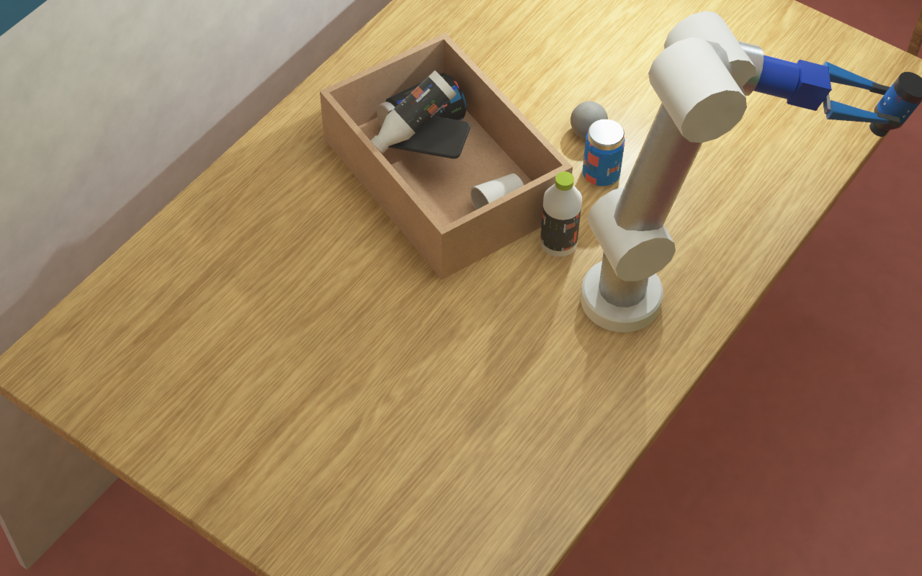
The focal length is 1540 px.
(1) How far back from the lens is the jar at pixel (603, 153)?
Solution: 2.61 m.
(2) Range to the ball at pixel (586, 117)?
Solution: 2.70 m.
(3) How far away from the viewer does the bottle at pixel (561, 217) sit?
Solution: 2.51 m.
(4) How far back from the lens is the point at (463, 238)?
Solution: 2.51 m.
